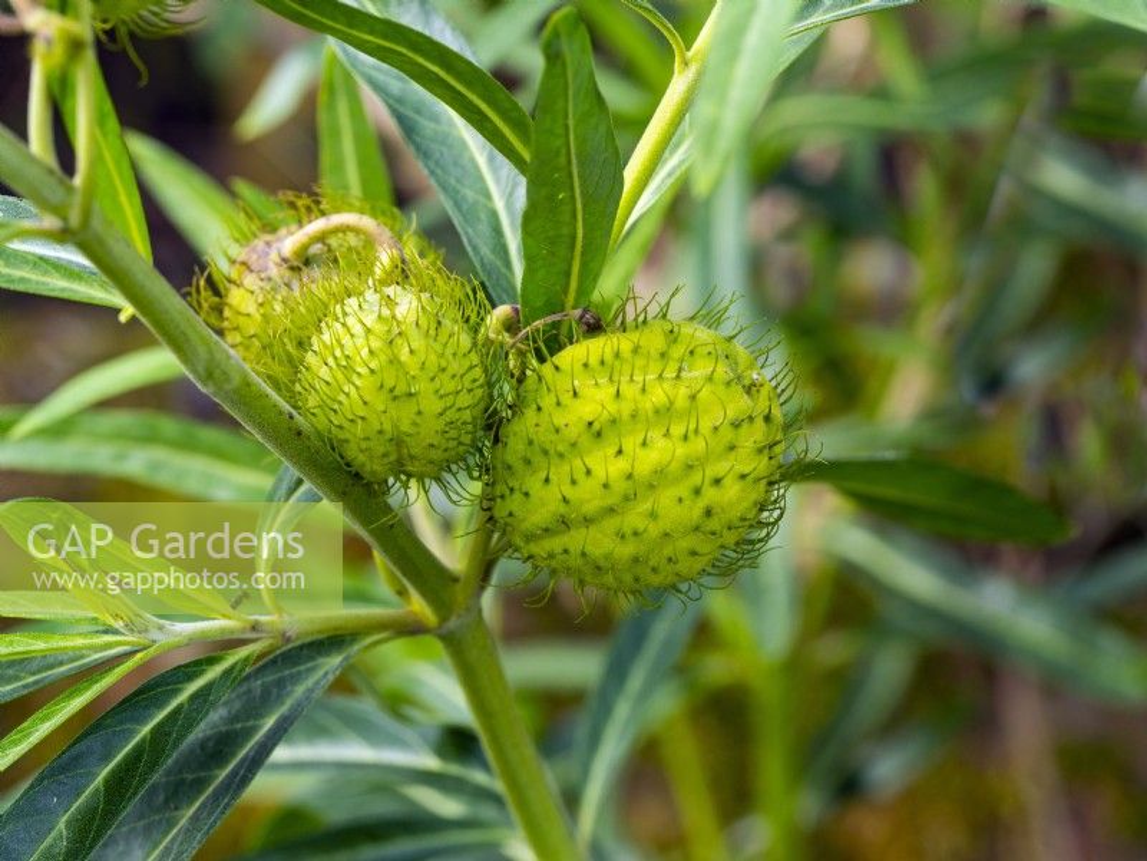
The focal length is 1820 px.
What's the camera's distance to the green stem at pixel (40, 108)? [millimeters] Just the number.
292
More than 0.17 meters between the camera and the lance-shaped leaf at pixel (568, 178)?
yes
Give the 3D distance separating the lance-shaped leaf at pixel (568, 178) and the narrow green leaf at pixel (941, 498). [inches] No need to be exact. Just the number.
6
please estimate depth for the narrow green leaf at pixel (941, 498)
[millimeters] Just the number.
431
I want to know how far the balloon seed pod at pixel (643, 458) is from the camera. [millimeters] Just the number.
336
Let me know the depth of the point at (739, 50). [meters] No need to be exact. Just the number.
0.28
